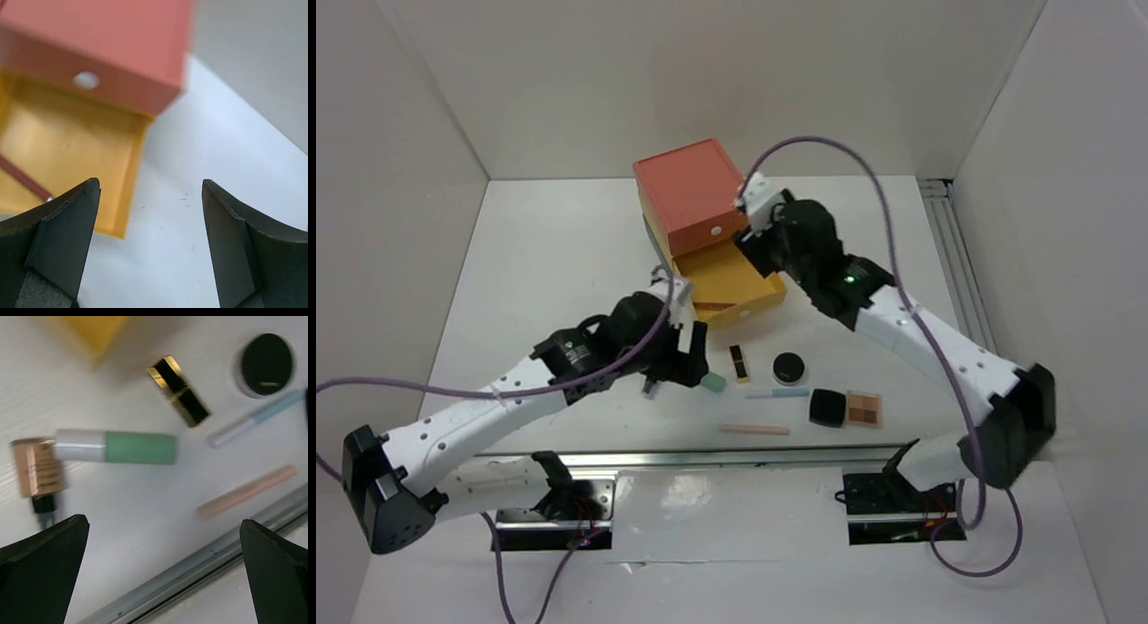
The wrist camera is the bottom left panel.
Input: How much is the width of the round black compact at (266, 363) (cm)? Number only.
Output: 6.7
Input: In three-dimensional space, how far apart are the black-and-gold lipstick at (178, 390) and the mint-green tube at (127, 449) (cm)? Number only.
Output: 7.8
